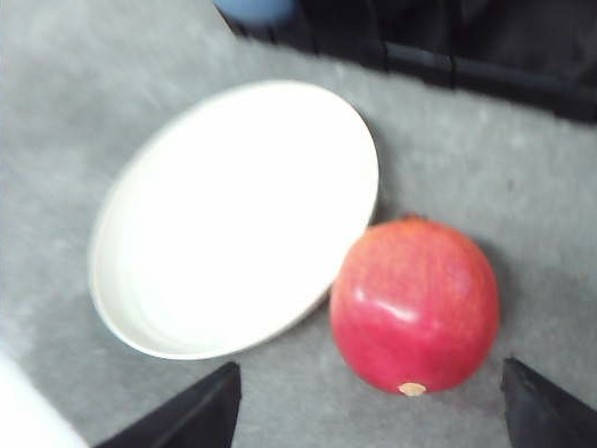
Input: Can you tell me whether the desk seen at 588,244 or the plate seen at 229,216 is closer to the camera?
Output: desk
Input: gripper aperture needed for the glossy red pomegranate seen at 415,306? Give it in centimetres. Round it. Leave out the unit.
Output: 7
